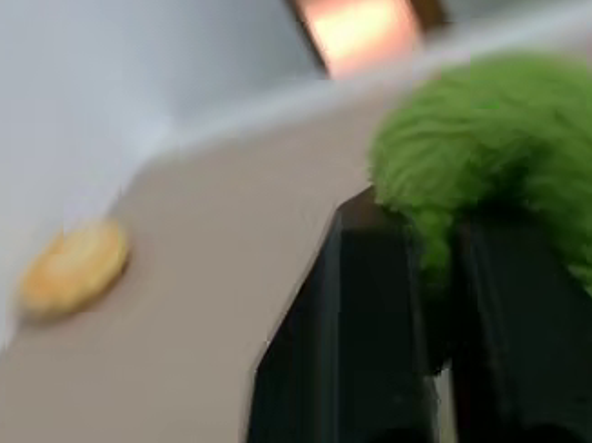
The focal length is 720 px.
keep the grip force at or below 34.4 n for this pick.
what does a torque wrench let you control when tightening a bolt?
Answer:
how much torque is applied
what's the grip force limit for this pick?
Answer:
34.4 n
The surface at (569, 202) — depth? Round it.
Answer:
8 centimetres
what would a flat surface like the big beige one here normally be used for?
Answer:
putting things on
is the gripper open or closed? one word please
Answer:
closed
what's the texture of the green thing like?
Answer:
fuzzy and fluffy
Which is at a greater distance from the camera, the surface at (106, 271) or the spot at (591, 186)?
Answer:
the surface at (106, 271)
